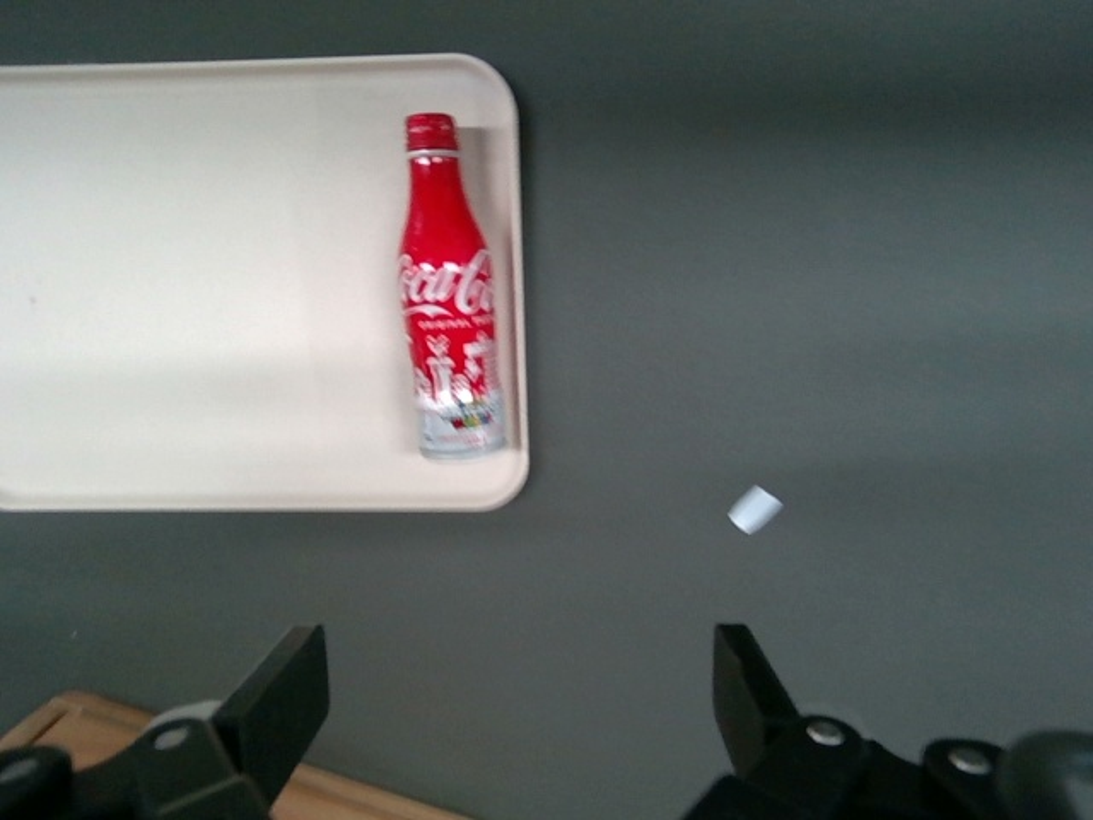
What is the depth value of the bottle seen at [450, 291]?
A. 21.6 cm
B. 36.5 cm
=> B. 36.5 cm
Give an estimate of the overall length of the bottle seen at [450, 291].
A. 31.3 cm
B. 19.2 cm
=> B. 19.2 cm
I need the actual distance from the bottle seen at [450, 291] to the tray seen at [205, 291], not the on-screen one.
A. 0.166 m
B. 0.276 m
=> A. 0.166 m
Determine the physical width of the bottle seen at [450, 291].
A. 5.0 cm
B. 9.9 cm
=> A. 5.0 cm
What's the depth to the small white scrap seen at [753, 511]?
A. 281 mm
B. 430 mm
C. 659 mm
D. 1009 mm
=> B. 430 mm
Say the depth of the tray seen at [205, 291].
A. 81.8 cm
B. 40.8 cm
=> B. 40.8 cm
